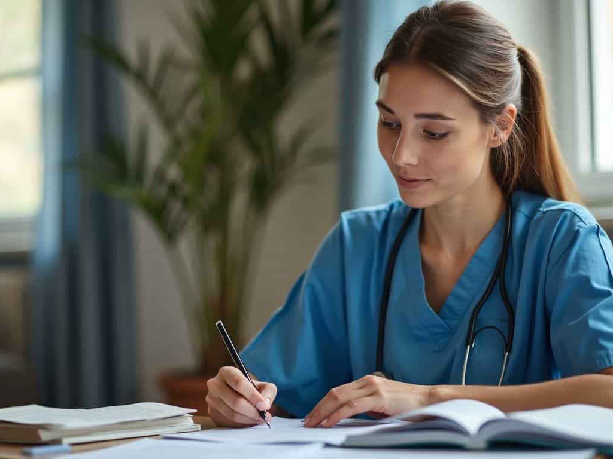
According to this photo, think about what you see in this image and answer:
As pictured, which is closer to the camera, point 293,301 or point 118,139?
point 293,301

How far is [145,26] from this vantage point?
361 cm

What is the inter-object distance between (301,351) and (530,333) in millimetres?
386

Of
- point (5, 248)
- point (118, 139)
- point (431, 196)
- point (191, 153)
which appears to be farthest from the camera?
point (5, 248)

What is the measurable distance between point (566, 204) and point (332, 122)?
5.22 ft

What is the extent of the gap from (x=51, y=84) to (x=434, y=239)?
2.62 meters

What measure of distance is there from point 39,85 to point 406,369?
133 inches

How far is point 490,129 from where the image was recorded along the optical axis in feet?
4.75

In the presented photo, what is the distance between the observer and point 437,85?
1.37 metres

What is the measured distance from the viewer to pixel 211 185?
10.3ft

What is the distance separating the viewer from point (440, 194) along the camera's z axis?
142 centimetres

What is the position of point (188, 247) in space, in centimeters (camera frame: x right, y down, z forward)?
(-48, 7, 345)

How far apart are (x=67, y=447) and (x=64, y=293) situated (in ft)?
8.87

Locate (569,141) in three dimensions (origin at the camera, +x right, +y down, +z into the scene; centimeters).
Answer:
(77, -26, 248)

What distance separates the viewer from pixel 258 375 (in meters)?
1.43

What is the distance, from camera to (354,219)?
5.27 feet

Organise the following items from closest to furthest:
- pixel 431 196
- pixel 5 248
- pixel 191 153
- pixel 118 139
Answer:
pixel 431 196 < pixel 191 153 < pixel 118 139 < pixel 5 248

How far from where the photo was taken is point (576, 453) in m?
0.80

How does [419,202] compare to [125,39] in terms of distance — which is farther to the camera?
[125,39]

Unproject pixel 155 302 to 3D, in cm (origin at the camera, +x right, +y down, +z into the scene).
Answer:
(-64, 31, 362)

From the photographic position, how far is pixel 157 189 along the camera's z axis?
3.05 meters

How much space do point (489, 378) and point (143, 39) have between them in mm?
2681

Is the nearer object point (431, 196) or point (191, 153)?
point (431, 196)
